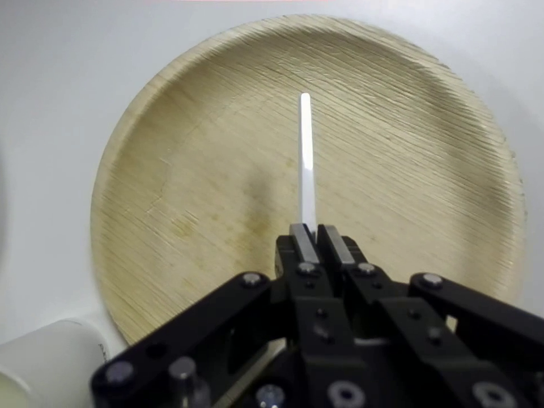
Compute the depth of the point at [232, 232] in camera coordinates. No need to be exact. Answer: Maybe 10 in.
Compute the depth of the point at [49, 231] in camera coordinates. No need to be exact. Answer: Maybe 11 in.
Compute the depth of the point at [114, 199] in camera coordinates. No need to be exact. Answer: Maybe 9 in.
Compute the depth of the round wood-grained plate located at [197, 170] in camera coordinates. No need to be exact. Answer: Maybe 10 in.
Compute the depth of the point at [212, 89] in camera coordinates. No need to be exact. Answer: Maybe 9 in.
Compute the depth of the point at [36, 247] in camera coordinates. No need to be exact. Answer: Maybe 11 in.
